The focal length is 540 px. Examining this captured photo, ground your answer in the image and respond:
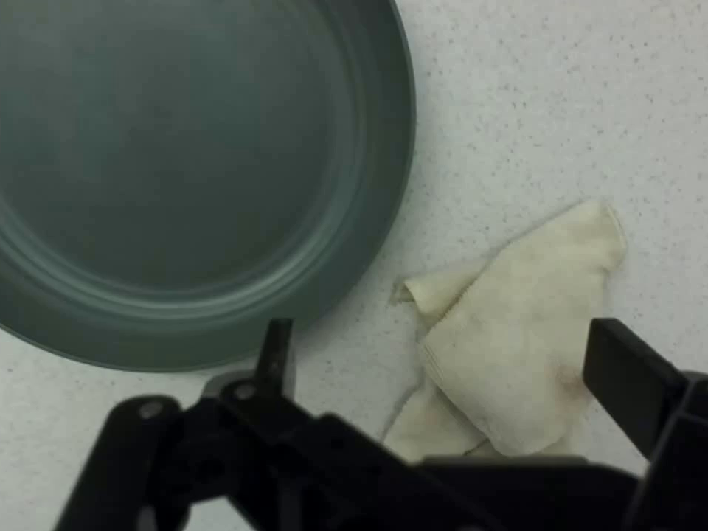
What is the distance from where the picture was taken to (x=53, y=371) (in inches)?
11.89

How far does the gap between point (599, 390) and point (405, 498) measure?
0.320ft

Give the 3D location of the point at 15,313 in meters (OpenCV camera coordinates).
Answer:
(-0.167, 0.024, 0.261)

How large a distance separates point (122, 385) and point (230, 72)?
0.615 ft

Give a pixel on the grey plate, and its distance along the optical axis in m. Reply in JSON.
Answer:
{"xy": [154, 161], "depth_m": 0.275}

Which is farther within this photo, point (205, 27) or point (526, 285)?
point (526, 285)

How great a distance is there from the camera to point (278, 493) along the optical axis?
3.88 inches

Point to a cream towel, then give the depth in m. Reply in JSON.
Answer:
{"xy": [515, 347], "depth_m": 0.308}

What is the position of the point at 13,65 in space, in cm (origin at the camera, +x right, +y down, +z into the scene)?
(-16.2, -9.5, 25.1)

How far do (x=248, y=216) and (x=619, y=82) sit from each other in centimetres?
22.0

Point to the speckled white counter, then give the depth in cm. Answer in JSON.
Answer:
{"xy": [567, 118], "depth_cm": 31.0}

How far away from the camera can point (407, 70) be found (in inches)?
10.49

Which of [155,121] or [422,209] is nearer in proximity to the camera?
[155,121]

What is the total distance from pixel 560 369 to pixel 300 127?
0.647ft

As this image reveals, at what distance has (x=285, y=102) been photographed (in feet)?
0.909

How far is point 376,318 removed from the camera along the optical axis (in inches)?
12.85

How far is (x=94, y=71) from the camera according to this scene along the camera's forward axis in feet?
0.851

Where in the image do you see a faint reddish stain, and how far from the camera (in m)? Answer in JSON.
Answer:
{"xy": [568, 383], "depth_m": 0.311}

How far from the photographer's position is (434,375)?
0.317m

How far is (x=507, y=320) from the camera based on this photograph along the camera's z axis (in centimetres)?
30.8

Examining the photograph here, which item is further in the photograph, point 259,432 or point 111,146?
point 111,146
